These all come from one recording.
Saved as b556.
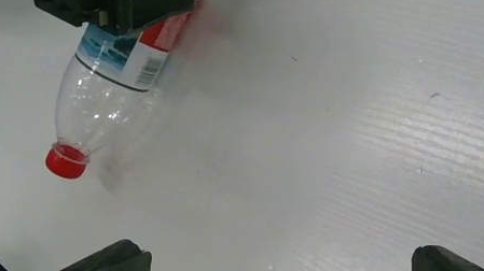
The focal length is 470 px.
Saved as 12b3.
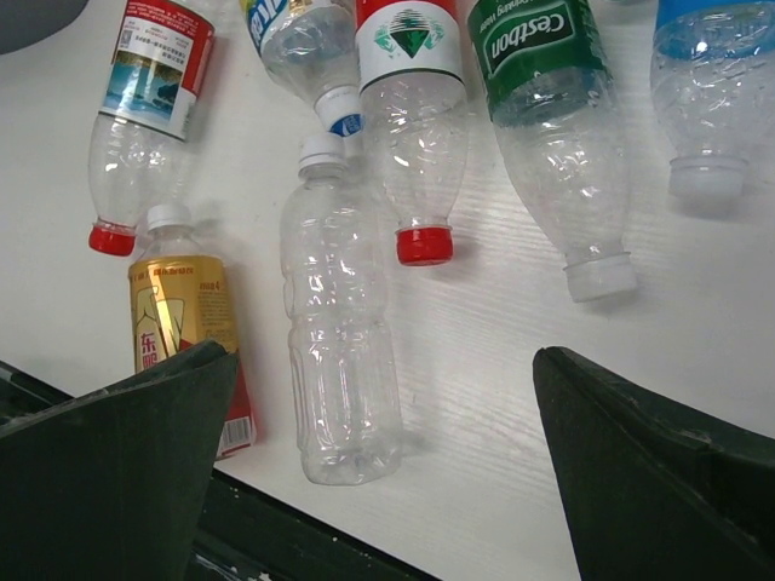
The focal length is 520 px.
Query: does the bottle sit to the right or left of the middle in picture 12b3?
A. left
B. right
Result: B
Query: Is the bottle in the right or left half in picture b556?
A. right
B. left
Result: B
